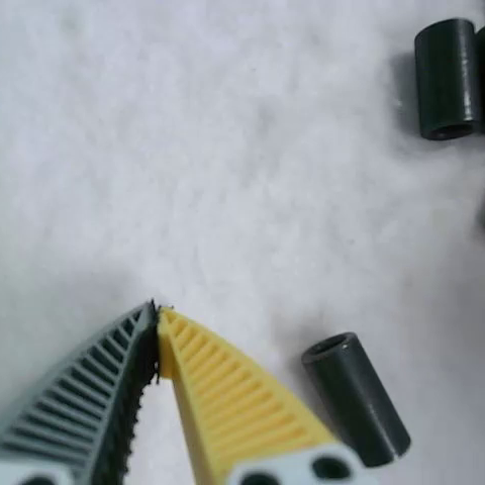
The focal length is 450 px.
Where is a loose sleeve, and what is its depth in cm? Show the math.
Pixel: (357, 399)
Edge pixels: (329, 415), (383, 387)
Span in the image = √((383 − 329)² + (415 − 387)²) = 61 px
Physical span ≈ 1.7 cm
Distance from the camera = focal length × physical span / span in the image = 450 × 1.7 / 61 = 12.5 cm
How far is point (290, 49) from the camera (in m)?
0.157
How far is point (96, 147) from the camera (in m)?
0.150
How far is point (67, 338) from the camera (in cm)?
14.1
